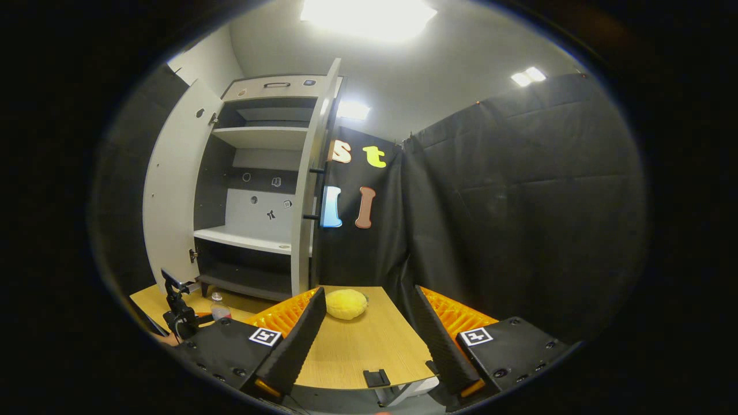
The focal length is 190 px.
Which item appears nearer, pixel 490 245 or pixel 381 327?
pixel 381 327

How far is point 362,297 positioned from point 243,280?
1.659ft

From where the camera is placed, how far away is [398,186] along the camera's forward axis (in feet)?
4.703

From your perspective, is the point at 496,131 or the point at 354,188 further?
the point at 354,188

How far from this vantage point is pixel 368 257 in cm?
125.0

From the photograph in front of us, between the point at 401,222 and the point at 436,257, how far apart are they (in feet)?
1.367

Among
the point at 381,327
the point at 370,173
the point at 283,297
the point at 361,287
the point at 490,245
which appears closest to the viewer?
the point at 283,297

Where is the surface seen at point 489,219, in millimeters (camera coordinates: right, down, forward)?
(580, 44, 739)

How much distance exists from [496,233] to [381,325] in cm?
69.0

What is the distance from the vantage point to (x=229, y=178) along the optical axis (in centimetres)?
70.0

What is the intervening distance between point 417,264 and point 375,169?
837 mm

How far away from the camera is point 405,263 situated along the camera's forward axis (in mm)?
1276

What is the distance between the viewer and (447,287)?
0.886 m

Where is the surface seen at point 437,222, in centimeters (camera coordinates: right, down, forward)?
(43.9, 7.8, 109.7)

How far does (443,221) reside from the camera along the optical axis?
42.02 inches

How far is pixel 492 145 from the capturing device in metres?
0.722

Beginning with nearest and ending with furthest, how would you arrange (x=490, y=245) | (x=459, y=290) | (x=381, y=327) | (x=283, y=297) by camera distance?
(x=283, y=297), (x=381, y=327), (x=490, y=245), (x=459, y=290)

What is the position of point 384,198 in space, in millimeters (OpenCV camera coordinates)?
(125, -109, 1379)

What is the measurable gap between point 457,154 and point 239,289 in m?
1.299

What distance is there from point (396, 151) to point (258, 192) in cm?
122.3

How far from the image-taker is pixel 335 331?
551 millimetres

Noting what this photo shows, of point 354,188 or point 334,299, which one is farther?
point 354,188

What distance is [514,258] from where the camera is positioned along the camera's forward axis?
584mm
